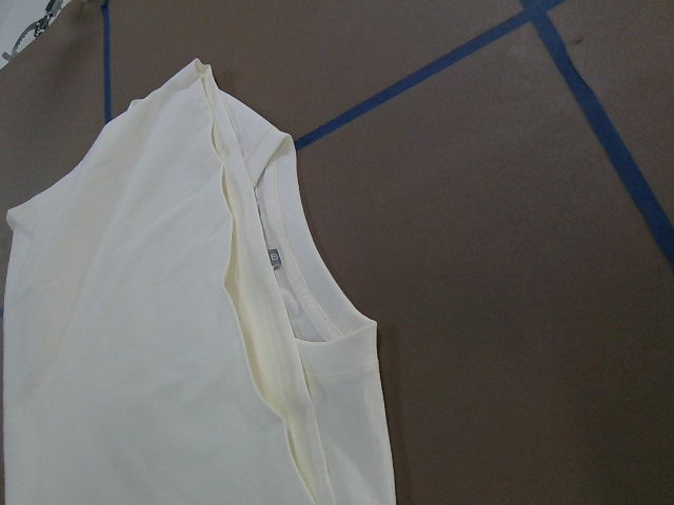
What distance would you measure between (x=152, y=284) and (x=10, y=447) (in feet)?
0.655

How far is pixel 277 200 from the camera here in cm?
36.9

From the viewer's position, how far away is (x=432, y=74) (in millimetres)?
338

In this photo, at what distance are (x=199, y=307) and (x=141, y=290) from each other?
70 mm

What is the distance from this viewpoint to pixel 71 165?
1.740 ft

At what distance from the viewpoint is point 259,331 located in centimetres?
33.8

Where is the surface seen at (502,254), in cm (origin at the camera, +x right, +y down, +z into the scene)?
(9.4, 0.2, 27.7)

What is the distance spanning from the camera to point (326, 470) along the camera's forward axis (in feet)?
0.926

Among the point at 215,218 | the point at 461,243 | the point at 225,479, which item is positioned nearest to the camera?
the point at 461,243

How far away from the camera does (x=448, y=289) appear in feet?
0.939

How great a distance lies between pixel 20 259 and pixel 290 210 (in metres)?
0.342

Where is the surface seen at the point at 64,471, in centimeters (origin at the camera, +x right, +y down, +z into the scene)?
(-21.8, 17.6, 38.7)

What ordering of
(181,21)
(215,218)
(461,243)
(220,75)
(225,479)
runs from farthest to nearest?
(181,21) → (220,75) → (215,218) → (225,479) → (461,243)

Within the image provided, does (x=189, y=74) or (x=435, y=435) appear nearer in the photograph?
(x=435, y=435)

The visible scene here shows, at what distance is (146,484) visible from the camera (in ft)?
1.134

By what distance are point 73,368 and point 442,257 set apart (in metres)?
0.334

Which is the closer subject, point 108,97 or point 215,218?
point 215,218

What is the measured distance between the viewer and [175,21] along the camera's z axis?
51.8 centimetres

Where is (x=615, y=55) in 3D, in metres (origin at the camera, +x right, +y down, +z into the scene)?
(0.160, -0.113, 0.280)

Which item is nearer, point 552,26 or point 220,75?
point 552,26

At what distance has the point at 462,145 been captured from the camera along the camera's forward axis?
0.310 m

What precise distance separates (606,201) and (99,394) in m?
0.391

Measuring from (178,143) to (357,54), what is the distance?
18.4 centimetres
